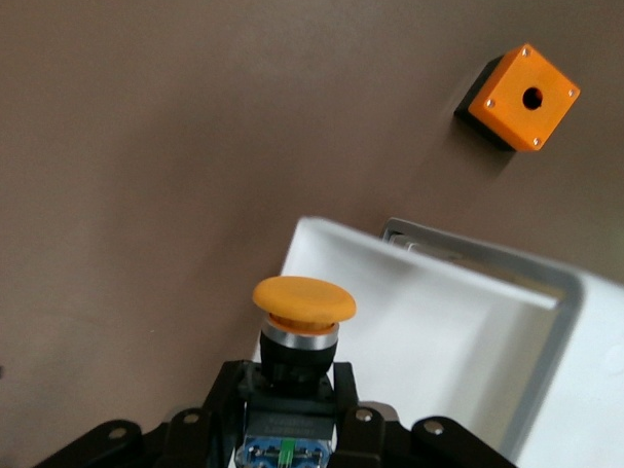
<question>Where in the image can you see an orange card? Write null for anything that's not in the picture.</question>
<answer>null</answer>
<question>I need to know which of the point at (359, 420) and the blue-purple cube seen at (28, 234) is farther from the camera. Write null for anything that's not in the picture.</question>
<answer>null</answer>
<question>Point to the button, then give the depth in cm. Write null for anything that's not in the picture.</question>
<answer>(302, 299), 15.1 centimeters</answer>
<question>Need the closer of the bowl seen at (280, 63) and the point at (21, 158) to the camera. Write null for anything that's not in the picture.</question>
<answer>null</answer>
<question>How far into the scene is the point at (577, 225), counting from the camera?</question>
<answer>approx. 48.5 centimeters</answer>
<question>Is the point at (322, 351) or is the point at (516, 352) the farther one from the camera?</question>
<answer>the point at (516, 352)</answer>
